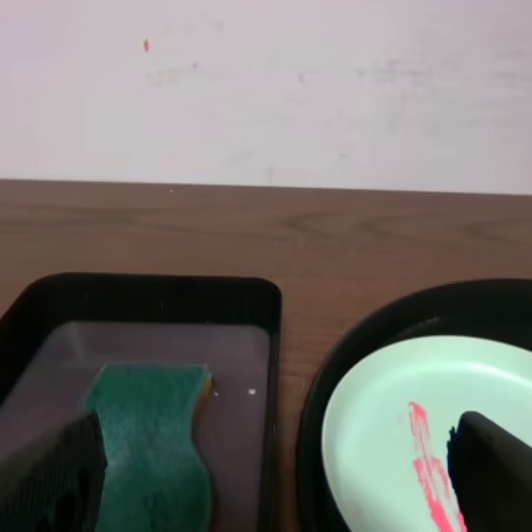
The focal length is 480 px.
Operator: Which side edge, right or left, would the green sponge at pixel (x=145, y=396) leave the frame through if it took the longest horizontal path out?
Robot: Right.
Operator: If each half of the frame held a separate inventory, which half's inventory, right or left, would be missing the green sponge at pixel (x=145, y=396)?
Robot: Right.
